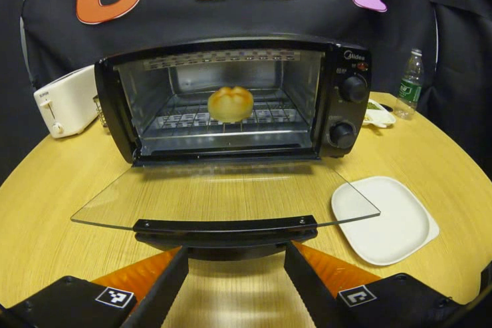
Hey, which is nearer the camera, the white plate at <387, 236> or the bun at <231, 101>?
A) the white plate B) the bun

A) the white plate

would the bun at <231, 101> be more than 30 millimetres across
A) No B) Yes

B) Yes

